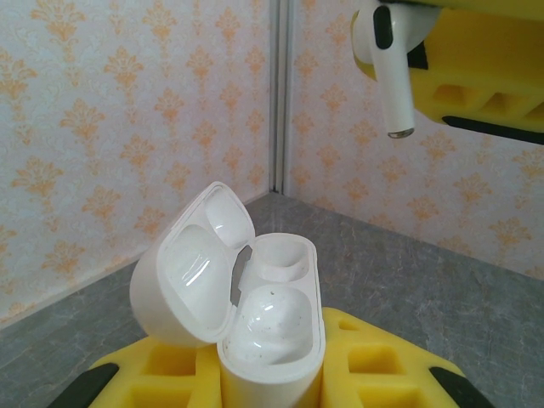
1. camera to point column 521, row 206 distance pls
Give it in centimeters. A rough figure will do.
~54 cm
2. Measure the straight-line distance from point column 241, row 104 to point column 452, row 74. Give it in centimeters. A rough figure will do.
~64 cm
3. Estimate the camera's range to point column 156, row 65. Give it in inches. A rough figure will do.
~20 in
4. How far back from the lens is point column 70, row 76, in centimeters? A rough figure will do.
~43 cm
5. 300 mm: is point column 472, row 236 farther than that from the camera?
yes
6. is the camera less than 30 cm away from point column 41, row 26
no
